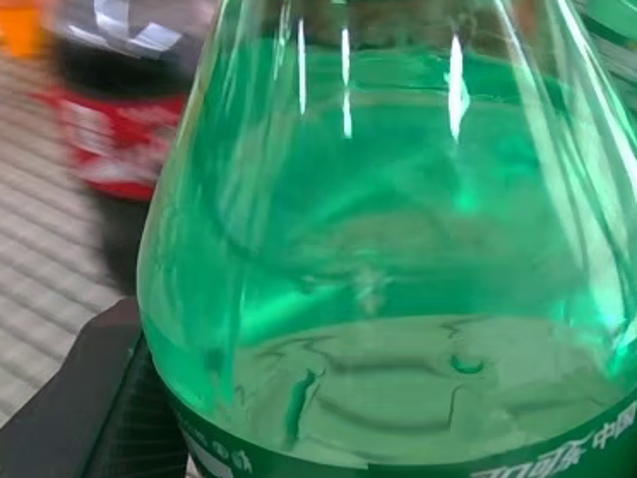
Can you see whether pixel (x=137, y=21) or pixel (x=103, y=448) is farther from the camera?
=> Pixel (x=137, y=21)
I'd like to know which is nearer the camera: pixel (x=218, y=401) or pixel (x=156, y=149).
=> Pixel (x=218, y=401)
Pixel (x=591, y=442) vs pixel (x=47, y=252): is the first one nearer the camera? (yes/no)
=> Yes
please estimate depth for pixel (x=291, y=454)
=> ~2.4 inches
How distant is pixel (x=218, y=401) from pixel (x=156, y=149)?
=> ~6.1 inches
